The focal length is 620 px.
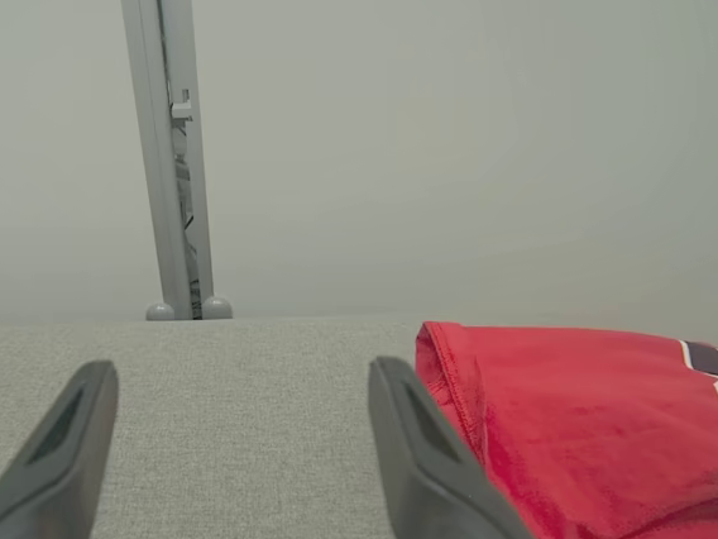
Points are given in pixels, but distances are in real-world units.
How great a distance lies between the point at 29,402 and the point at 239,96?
454mm

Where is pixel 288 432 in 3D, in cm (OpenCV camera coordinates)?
(-4.2, 9.7, 36.8)

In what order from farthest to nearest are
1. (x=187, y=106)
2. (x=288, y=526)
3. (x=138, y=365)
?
(x=187, y=106) → (x=138, y=365) → (x=288, y=526)

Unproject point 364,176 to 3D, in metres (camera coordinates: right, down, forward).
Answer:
(0.003, -0.111, 0.772)

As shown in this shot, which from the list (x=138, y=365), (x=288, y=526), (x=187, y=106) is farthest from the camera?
(x=187, y=106)

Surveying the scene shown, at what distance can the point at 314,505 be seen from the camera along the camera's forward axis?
0.314 metres

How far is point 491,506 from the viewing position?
0.258 ft

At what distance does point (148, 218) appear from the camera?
751 mm

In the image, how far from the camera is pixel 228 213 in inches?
30.31

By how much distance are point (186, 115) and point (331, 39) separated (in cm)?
18.3

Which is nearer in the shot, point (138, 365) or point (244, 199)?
point (138, 365)

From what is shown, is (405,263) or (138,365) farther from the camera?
(405,263)

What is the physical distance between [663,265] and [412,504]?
0.858 metres

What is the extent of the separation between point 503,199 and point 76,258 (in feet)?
1.755

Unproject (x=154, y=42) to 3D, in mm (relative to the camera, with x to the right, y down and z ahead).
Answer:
(-227, -254, 683)

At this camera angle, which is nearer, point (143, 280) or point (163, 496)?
point (163, 496)

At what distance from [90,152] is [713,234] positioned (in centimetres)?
76.1

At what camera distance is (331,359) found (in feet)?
1.483

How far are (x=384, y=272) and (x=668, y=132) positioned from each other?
1.151ft

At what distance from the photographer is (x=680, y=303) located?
887 millimetres

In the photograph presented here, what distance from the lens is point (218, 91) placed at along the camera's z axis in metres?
0.714

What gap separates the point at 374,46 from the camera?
71.8 cm

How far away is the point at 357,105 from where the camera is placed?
2.425 feet
